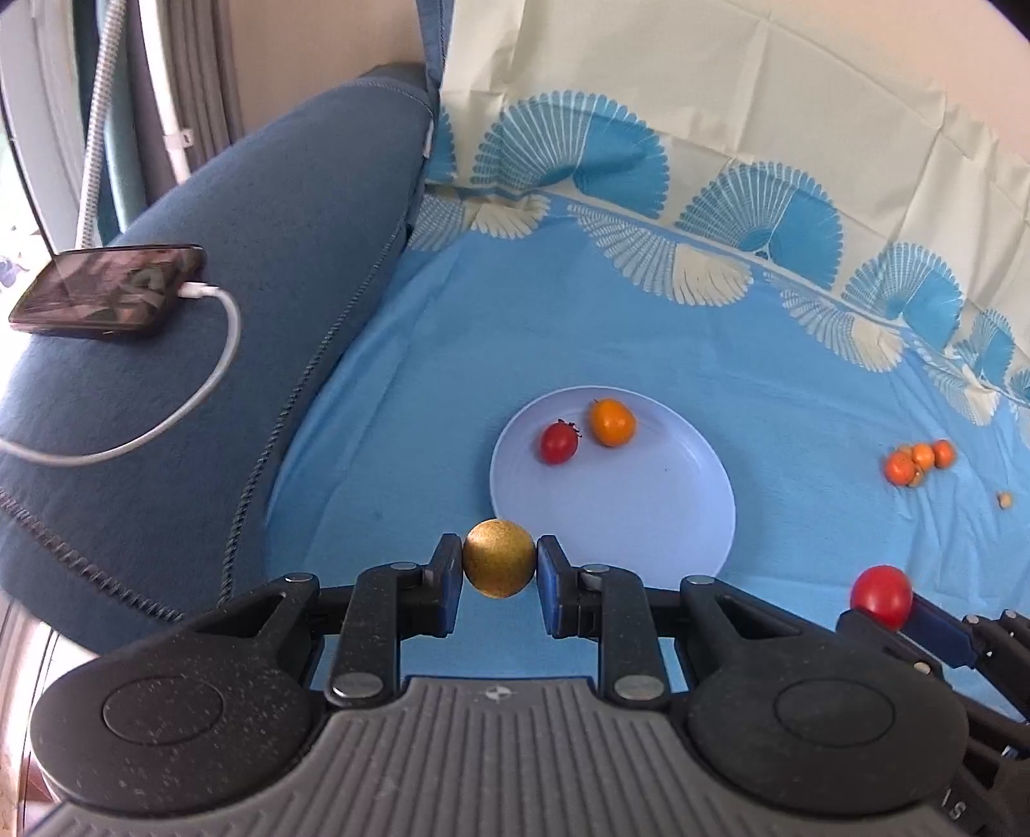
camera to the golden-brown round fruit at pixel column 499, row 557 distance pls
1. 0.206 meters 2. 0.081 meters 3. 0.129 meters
3
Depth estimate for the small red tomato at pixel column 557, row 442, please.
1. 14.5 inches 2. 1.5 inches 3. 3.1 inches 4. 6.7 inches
1
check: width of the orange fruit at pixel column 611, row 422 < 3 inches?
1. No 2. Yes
2
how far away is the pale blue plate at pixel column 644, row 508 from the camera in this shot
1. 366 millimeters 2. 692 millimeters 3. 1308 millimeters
1
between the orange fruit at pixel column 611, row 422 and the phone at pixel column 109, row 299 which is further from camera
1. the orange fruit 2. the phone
1
